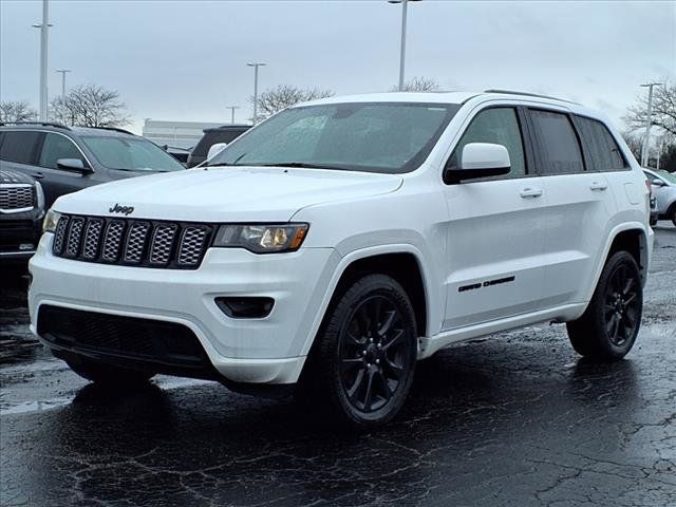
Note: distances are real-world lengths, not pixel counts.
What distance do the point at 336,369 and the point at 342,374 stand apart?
0.10m

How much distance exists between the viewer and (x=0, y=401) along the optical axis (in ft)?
19.1

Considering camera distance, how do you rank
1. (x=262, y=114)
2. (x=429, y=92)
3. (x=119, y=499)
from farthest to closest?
(x=262, y=114)
(x=429, y=92)
(x=119, y=499)

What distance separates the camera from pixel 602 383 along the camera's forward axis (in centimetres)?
668

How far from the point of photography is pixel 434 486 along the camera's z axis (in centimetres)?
451

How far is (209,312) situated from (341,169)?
142 centimetres

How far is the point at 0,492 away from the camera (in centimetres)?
431

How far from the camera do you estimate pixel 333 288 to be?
492cm

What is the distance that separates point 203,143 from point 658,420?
13880mm

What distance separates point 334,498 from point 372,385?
1.03 meters

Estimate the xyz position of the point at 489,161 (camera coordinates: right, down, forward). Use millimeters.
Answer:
(831, -507, 5676)

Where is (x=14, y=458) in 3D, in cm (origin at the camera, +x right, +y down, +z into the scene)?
(-149, 94, 475)

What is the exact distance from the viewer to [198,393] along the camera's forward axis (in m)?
6.08

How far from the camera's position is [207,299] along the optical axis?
467 centimetres

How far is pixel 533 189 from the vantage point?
635 centimetres

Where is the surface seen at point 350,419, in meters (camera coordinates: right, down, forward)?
(0.06, 0.82, 5.12)

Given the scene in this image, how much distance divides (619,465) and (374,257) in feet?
5.09

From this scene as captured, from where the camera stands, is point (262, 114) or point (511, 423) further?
point (262, 114)

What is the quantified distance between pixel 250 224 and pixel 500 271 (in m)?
1.86

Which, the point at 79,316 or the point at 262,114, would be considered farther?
the point at 262,114

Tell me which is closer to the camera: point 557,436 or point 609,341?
point 557,436

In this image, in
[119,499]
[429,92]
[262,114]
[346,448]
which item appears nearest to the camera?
[119,499]

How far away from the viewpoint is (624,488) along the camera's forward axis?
4.53m
